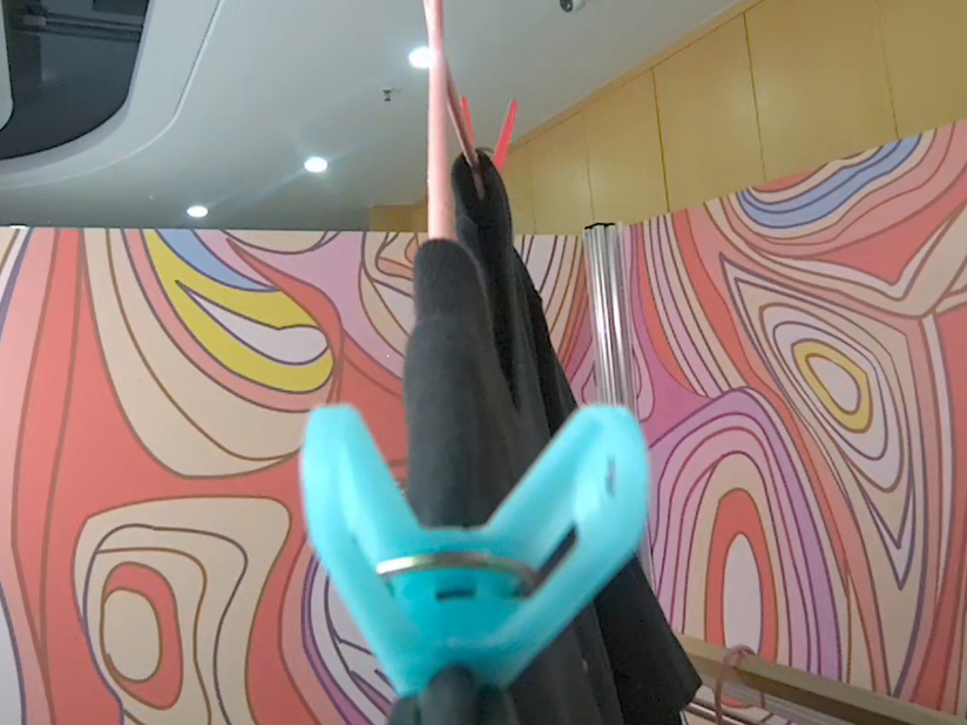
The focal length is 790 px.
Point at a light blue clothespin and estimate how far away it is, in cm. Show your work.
Position in the image: (431, 604)
Opposite edges: (316, 550), (636, 550)
Apparent span = 636 - 316 = 320 px
Real span ≈ 3.4 cm
Distance = focal length × real span / apparent span = 790 × 3.4 / 320 = 8.4 cm
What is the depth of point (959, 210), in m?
0.670
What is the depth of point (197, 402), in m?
0.781
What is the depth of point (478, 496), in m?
0.096
